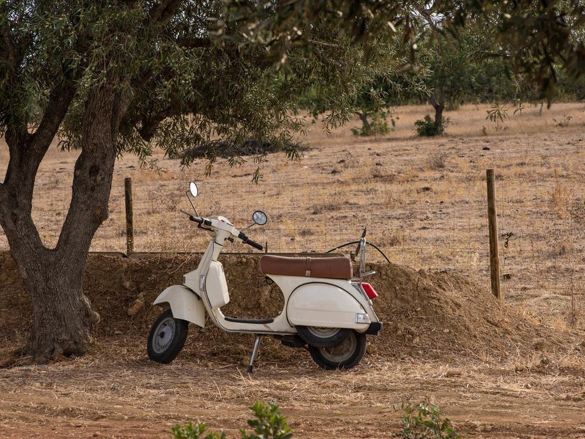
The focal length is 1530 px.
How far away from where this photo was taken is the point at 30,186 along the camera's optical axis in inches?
610

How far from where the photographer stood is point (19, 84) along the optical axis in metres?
14.0

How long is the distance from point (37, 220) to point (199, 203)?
3.76 metres

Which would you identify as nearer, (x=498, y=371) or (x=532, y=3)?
(x=532, y=3)

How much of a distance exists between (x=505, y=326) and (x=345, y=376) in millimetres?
3250

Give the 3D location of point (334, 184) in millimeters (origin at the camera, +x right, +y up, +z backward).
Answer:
(1109, 924, -39966)

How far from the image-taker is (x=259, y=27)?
6403 mm

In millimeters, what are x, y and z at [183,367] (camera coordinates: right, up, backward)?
(-1024, -1391, -14331)

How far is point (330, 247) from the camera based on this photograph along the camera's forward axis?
25.5m

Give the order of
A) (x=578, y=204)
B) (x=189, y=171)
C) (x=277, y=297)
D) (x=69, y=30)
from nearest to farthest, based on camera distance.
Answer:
(x=69, y=30) → (x=277, y=297) → (x=578, y=204) → (x=189, y=171)

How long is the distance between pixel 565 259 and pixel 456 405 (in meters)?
12.6

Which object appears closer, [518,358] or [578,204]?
[518,358]

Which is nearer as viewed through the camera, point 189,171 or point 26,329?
point 26,329

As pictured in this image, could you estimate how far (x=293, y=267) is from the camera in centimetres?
1375

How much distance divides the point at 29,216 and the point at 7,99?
6.12ft

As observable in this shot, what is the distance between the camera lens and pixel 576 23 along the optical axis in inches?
279

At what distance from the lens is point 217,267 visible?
14.2 meters

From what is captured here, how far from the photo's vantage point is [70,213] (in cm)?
1528

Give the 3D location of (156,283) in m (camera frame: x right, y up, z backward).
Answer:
(-1.56, -0.73, -17.52)

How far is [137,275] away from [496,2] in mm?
10518

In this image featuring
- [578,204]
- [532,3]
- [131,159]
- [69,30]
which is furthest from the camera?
[131,159]

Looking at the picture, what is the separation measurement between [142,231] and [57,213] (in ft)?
18.8

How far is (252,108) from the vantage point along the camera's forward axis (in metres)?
16.7
